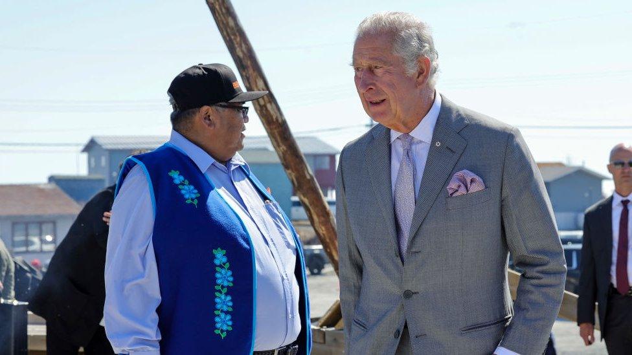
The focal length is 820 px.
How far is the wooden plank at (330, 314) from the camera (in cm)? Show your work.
Opposite edges: (339, 301), (317, 326)
Actual span ≈ 22.0 cm
Span in the image = √((339 − 317)² + (326 − 301)²) = 33 px
Distance = focal length × actual span ÷ span in the image = 820 × 22.0 ÷ 33 = 546.7 cm
